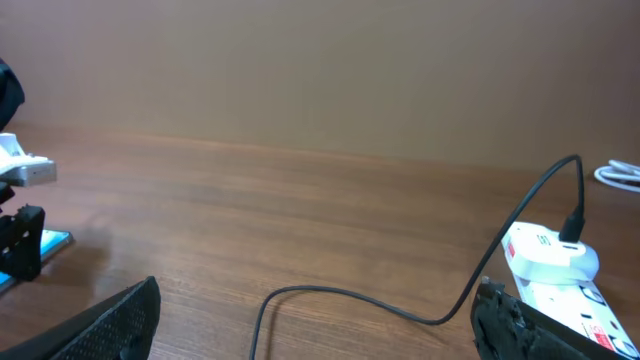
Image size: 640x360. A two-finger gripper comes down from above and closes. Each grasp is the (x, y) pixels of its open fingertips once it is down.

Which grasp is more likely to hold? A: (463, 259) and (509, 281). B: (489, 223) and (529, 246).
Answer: B

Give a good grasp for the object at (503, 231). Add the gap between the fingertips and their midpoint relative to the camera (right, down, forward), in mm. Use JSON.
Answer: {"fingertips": [[498, 222], [528, 235]], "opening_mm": 29, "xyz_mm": [201, 51, 330]}

